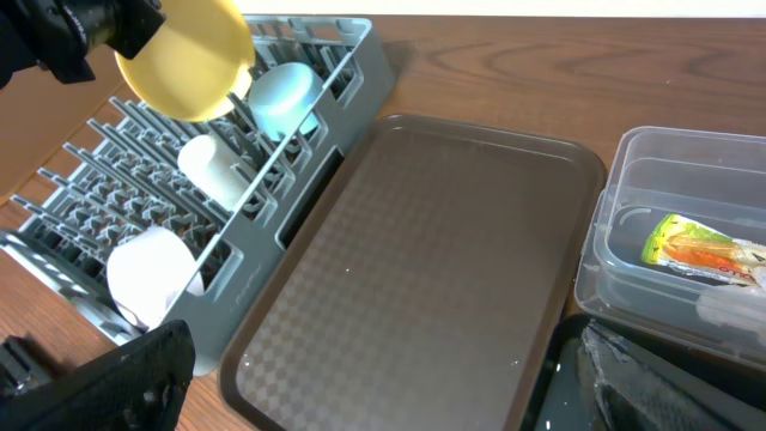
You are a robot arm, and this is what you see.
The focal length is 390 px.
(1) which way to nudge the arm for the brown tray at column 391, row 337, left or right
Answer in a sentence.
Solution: I'd say right.
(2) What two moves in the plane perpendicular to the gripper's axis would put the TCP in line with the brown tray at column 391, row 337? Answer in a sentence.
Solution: It's 0.4 inches right and 8.0 inches down in the gripper's frame.
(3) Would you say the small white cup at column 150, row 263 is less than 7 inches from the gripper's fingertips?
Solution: no
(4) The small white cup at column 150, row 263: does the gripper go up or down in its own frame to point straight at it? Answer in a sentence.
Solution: Shift down.
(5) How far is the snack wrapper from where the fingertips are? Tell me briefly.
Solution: My estimate: 13.7 inches.
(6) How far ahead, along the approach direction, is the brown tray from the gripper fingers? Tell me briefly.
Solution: Around 9.1 inches forward.
